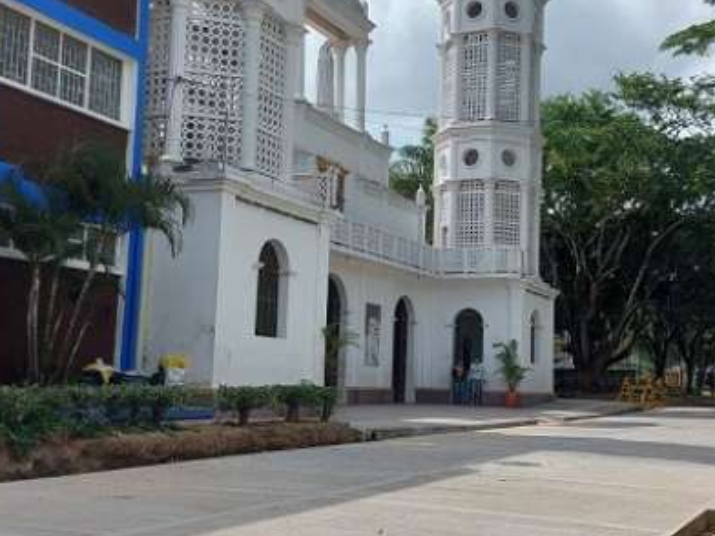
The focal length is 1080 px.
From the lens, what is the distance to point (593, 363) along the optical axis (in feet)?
143

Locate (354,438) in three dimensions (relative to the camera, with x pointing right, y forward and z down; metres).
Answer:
(-0.04, 17.36, 2.73)

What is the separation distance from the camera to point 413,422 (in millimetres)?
21683

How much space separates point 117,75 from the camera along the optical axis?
59.9 feet

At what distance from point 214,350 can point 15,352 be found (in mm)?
3525

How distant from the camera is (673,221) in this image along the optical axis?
135 feet

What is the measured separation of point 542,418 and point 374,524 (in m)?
18.2

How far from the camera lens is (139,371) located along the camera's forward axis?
18267mm

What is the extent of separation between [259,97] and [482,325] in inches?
605

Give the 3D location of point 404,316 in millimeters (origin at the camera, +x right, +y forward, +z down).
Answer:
(1435, 33208, 1482)

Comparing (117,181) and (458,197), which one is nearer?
(117,181)

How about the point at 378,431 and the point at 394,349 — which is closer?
the point at 378,431

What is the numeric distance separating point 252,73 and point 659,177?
23.3 m

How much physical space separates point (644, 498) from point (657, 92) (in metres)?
31.2

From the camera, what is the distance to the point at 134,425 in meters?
13.5

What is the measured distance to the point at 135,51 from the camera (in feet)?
60.1

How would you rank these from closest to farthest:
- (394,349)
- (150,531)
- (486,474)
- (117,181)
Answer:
(150,531) < (486,474) < (117,181) < (394,349)

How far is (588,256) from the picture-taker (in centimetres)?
4249

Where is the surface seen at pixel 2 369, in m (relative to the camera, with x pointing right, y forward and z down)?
(-5.07, 15.72, 1.45)

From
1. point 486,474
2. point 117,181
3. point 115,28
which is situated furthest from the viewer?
point 115,28

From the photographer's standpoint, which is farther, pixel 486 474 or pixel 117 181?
pixel 117 181

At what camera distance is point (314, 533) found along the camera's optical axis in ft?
25.9

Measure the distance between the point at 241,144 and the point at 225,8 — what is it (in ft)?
8.49
